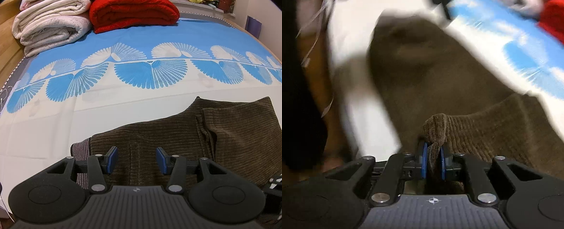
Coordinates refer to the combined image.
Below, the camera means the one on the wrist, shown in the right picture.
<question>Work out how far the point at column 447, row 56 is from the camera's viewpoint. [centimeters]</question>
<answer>Approximately 33.2 cm.</answer>
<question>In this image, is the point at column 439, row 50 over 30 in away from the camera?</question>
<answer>No.</answer>
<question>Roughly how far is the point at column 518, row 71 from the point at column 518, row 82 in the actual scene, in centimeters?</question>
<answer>Approximately 5.2 cm.</answer>
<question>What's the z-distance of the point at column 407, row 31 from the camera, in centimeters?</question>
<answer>Around 33.9 cm.</answer>
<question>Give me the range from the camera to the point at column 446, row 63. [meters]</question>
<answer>I'd say 0.319 m.</answer>
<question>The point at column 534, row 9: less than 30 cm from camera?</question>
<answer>No.</answer>
